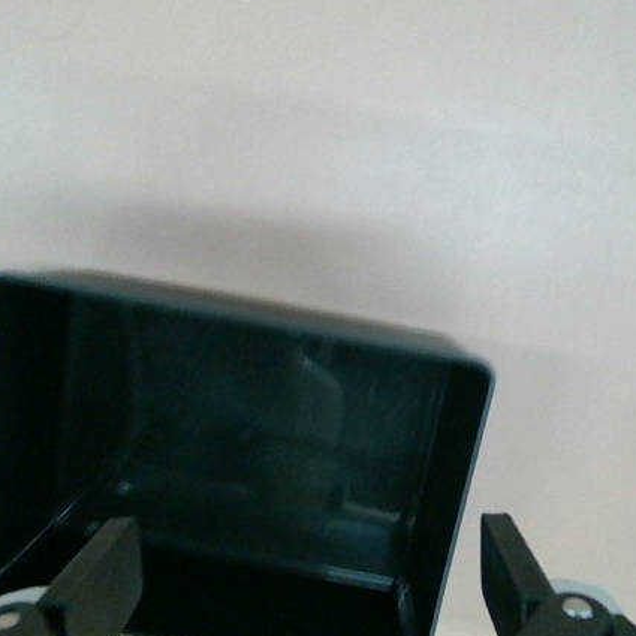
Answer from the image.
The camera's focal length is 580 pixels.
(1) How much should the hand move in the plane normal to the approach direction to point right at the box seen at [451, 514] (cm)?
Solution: 8.2 centimetres to the right / 10.3 centimetres down
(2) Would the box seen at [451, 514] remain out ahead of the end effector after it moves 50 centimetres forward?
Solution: no
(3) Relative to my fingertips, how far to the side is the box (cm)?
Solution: 8.2 centimetres to the right
